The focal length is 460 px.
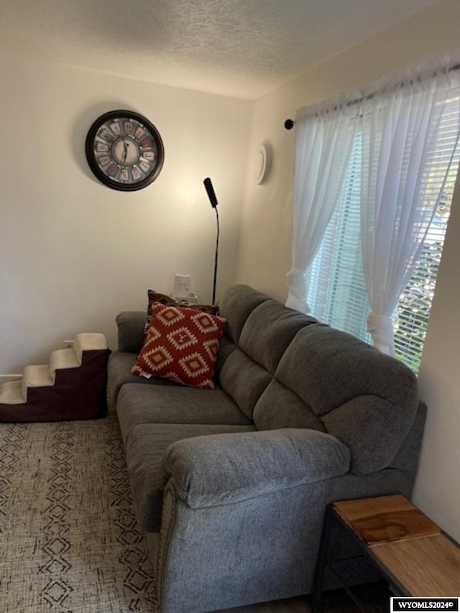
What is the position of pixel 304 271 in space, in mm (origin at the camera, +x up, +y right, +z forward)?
(206, 434, 2670)

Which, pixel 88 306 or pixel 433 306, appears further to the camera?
pixel 88 306

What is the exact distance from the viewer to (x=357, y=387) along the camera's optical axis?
1.75 metres

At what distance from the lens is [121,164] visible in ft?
11.2

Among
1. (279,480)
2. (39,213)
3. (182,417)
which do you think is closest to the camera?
(279,480)

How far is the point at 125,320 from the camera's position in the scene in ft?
9.89

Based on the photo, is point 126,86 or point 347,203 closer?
point 347,203

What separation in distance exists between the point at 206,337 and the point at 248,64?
1649mm

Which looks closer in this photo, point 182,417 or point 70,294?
point 182,417

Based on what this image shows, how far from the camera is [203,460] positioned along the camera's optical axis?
1.44 m

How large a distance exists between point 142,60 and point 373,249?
1970 mm

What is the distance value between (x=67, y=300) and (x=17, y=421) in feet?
3.30

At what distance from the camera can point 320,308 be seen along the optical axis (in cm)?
268

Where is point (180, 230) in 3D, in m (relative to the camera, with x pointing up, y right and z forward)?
(0.61, -0.40, 3.68)

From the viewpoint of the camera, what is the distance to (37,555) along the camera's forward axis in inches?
72.8

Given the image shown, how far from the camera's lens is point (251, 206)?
3611 mm

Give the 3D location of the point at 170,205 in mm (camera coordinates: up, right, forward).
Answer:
(801, -468, 3611)

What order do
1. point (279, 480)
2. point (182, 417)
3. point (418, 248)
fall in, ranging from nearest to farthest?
point (279, 480) < point (418, 248) < point (182, 417)

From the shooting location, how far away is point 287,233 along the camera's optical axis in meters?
3.00

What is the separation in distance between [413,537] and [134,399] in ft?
4.63

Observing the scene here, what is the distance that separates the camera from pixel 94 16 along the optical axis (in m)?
2.27

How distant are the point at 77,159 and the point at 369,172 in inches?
87.0

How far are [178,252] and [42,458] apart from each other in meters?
1.86
